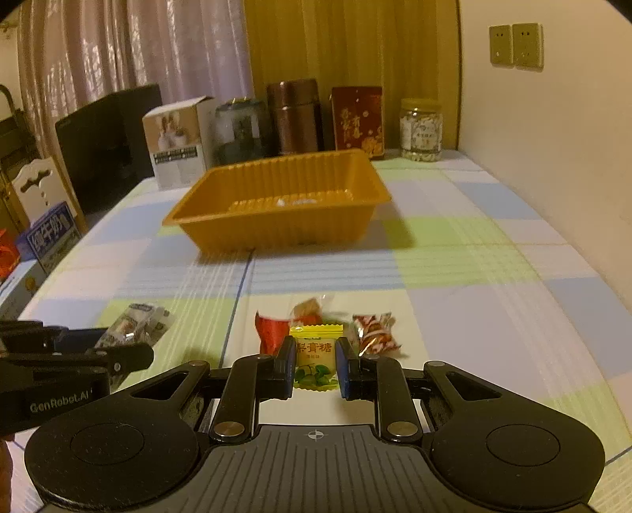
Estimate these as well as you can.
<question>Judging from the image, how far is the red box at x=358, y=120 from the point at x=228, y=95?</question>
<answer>107.6 cm.</answer>
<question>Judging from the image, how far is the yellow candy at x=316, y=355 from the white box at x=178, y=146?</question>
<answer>59.0 cm.</answer>
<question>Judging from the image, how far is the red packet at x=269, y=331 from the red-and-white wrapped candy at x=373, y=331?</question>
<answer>8.3 cm.</answer>
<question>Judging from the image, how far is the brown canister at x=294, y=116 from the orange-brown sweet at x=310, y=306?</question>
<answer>45.8 cm.</answer>
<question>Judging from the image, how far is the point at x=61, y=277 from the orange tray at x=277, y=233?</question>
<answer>38.6 cm.</answer>
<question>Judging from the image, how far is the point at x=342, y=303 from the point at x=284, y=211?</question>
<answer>11.7 cm.</answer>
